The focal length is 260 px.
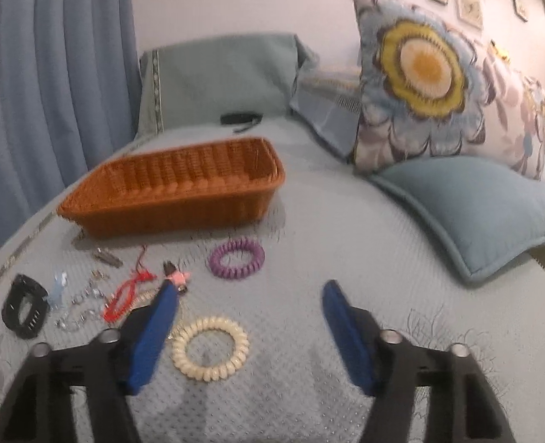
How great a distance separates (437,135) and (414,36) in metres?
0.174

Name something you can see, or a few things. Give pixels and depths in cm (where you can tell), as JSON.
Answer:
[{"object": "pale blue bedspread", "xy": [336, 244], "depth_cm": 27.7}, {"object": "cream coil bracelet", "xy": [209, 347]}, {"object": "wicker basket", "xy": [178, 183], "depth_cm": 39.7}]

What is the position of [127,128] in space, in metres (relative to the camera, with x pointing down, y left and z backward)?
(-0.463, 0.703, -1.062)

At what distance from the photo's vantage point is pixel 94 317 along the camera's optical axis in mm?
183

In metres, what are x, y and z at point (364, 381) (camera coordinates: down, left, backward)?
(0.048, -0.029, -0.064)

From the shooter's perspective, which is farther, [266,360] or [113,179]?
[113,179]

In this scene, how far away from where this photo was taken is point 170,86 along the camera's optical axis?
1.033 m

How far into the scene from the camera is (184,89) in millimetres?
1043

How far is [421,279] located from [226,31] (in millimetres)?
1394

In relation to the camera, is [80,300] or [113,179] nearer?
[80,300]

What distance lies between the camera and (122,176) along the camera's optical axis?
0.387 meters

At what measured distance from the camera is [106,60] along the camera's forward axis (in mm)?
799

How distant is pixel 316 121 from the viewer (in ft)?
2.471

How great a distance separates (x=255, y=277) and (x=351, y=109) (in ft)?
1.533

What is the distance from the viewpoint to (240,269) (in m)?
0.232

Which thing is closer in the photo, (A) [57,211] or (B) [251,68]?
(A) [57,211]

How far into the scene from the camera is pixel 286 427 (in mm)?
118

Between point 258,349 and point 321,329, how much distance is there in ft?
0.166
